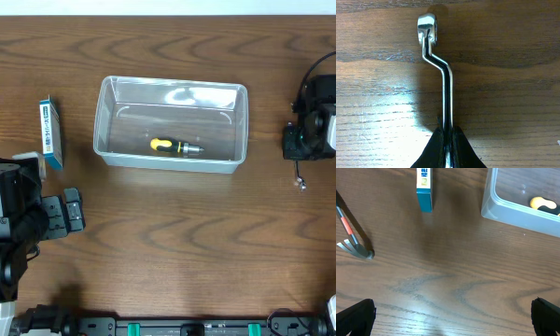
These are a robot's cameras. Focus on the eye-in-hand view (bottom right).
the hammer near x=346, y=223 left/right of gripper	left
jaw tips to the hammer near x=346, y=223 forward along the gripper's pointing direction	17.5 cm
